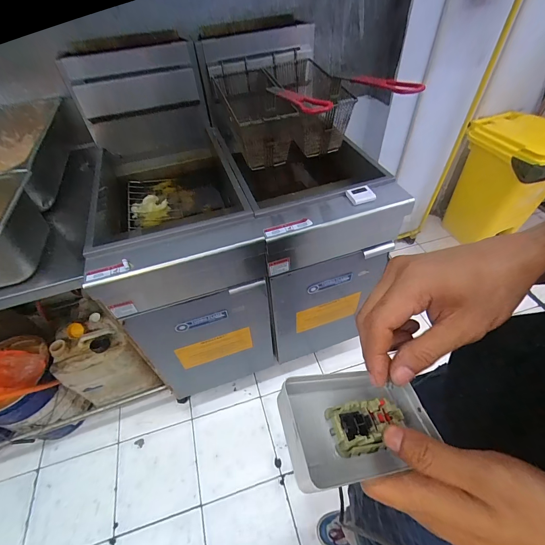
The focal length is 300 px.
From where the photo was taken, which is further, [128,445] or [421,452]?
[128,445]

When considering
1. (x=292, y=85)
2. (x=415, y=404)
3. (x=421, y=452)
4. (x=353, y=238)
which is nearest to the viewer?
(x=421, y=452)

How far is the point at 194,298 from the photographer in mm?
767

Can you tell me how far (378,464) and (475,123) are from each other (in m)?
1.895

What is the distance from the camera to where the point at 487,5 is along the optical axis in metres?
1.051

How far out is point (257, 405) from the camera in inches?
49.32

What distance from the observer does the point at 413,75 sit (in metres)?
1.164

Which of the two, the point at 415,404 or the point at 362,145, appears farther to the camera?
the point at 362,145

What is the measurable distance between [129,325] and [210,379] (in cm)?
46.1

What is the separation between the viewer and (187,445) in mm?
1164

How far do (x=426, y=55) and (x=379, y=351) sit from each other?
1.386 meters

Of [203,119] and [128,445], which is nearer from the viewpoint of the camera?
[203,119]

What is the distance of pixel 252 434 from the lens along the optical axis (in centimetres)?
118.5

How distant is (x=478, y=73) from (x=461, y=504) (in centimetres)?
161.7

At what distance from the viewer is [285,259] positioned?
765 millimetres

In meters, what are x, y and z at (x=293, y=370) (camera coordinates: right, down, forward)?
(0.095, 0.440, 1.327)

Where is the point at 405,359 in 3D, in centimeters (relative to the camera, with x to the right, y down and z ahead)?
(8.9, 5.8, 19.8)

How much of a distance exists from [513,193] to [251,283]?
174.8 cm

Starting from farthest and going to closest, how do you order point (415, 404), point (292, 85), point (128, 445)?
point (128, 445)
point (292, 85)
point (415, 404)

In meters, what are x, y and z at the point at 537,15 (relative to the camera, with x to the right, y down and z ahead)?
(1.068, -1.034, 1.190)

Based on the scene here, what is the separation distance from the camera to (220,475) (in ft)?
3.589

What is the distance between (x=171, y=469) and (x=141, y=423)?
241mm

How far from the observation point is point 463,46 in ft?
3.755
